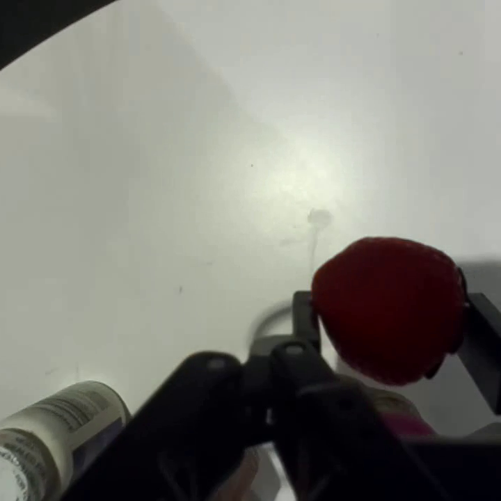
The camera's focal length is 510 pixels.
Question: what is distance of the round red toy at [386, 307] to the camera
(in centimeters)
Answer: Close to 14.5cm.

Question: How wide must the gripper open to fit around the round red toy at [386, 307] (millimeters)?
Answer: About 44mm, judging by the image.

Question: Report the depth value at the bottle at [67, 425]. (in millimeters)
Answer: Roughly 251mm.

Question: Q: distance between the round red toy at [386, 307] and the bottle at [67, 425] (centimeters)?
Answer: 18.7cm or so.

